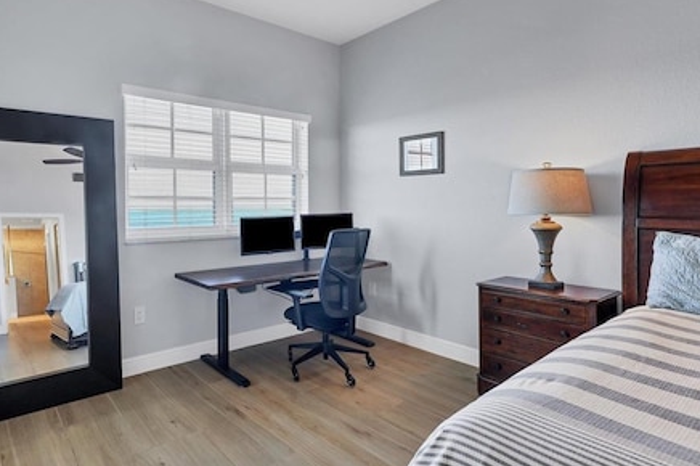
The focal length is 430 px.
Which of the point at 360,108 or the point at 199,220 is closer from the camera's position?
the point at 199,220

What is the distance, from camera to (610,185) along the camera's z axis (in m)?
2.86

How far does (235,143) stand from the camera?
3593 mm

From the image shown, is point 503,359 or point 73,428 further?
point 503,359

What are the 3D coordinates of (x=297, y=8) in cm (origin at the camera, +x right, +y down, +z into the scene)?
(-46, -191, 351)

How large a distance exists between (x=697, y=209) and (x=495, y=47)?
64.6 inches

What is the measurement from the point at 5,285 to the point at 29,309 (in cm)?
21

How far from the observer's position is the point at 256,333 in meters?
3.79

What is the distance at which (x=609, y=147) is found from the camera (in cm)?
286

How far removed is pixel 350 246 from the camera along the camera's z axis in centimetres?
318

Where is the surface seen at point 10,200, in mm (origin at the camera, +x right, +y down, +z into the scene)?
(-2068, -198, 2338)

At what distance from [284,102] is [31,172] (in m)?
2.20

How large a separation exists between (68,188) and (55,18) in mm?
1130

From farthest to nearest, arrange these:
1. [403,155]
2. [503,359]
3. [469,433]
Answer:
[403,155] → [503,359] → [469,433]

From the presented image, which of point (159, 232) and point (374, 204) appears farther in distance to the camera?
point (374, 204)

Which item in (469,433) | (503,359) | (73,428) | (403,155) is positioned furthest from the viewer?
(403,155)

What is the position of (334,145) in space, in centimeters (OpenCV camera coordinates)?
(-18, -92, 443)

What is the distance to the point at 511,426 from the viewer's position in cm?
114

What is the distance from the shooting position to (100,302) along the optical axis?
2715 mm

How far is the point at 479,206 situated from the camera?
346cm

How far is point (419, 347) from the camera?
3858 mm

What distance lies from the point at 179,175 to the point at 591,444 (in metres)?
3.02

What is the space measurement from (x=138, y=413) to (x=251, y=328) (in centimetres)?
133
